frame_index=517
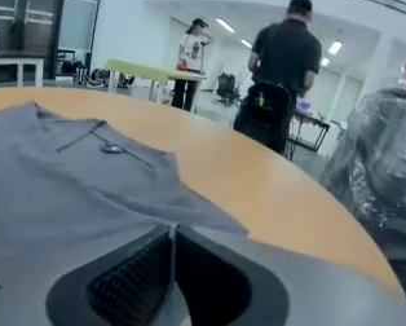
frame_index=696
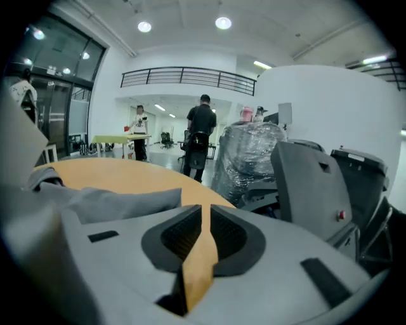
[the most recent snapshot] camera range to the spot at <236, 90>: 324 centimeters
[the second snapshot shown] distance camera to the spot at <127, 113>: 420 centimeters
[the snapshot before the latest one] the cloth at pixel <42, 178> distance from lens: 19 centimeters
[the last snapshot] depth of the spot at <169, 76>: 309 centimeters
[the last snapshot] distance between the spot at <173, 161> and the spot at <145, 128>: 134 centimeters
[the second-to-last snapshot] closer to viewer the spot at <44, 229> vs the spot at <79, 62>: The spot at <44, 229>
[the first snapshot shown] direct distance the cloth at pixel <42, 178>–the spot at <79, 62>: 511 centimeters
